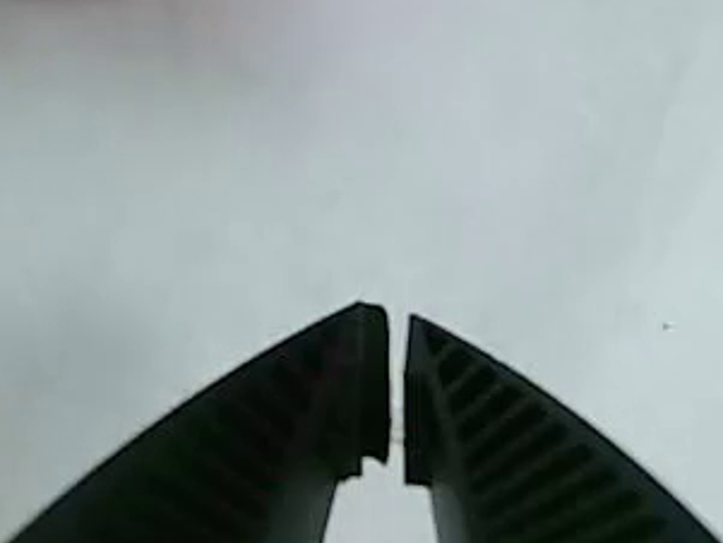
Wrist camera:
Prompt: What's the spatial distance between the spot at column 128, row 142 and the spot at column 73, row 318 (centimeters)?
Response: About 3.0 cm, straight-line.

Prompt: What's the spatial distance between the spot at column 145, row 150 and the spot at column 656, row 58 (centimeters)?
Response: About 8.2 cm, straight-line.

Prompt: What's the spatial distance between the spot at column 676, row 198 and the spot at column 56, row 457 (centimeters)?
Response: About 11.0 cm, straight-line.

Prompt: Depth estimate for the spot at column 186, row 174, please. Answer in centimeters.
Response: Looks like 17.0 cm.

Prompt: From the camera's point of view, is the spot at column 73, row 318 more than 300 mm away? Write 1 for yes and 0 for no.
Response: 0

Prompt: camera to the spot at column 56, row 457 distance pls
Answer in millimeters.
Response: The spot at column 56, row 457 sits about 184 mm away.

